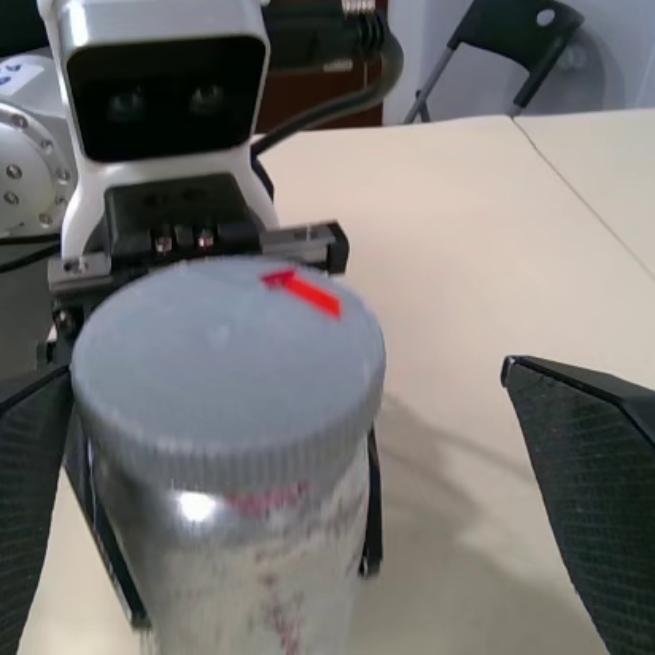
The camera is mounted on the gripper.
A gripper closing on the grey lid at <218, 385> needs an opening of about 5 cm.
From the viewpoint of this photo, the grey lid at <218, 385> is 9 cm away.
